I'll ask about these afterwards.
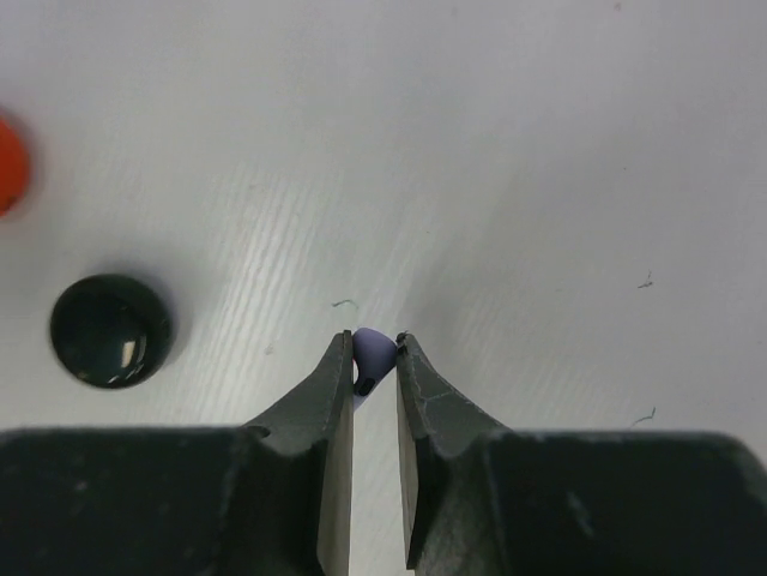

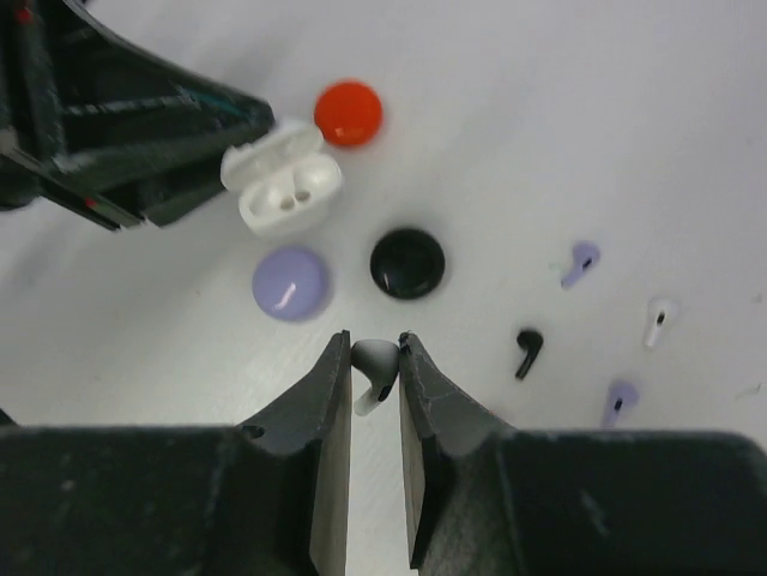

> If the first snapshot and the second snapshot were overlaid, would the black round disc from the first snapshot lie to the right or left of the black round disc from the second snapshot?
left
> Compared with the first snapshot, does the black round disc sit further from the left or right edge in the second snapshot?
left
